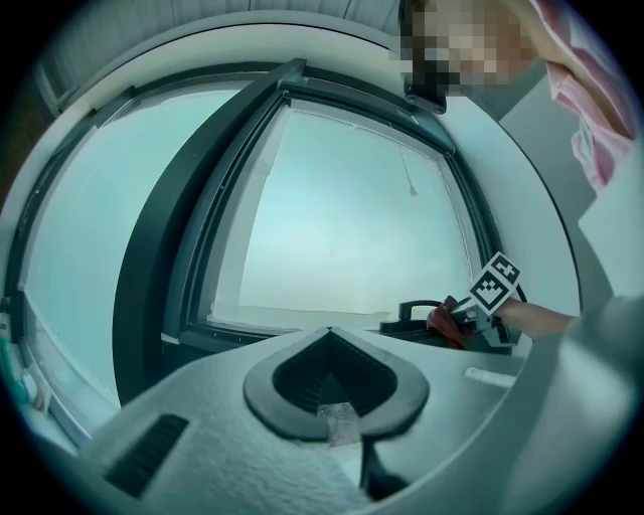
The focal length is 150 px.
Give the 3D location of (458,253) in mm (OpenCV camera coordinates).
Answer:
(484, -10, 450)

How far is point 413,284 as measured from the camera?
0.360 meters

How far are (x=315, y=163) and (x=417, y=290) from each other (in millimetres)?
447

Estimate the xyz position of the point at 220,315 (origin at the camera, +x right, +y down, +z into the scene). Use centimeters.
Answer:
(-19.4, 11.0, 24.1)

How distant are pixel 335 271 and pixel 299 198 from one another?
0.193m

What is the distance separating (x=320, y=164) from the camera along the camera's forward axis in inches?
15.72

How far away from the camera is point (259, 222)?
1.022 feet

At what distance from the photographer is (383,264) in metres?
0.354

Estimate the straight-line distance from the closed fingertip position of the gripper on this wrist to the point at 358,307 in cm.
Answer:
21.5

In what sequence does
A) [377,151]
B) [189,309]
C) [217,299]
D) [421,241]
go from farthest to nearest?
1. [377,151]
2. [421,241]
3. [217,299]
4. [189,309]

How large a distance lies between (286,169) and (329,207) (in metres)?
0.161

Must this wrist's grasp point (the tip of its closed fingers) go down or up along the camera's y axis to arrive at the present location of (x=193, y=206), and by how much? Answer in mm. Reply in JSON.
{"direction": "up", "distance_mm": 137}

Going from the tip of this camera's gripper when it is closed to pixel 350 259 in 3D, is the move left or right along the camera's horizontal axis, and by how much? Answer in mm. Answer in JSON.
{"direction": "right", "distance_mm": 49}

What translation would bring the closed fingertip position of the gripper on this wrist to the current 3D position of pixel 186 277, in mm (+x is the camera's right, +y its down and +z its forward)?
(-206, -24, 63)

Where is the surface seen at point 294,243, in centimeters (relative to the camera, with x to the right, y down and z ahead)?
(-6.5, -2.7, 31.7)

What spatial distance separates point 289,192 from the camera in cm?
35.0

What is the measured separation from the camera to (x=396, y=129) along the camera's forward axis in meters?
0.481

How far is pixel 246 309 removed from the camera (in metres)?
0.259

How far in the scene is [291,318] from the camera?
27.4 centimetres

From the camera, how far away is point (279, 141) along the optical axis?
391 millimetres

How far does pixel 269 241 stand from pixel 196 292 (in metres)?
0.165

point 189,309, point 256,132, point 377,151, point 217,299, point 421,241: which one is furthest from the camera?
point 377,151

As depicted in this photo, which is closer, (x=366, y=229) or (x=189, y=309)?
(x=189, y=309)

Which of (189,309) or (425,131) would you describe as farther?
(425,131)

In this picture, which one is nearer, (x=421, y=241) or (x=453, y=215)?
(x=421, y=241)

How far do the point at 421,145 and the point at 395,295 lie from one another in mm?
679

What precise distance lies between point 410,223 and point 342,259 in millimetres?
254
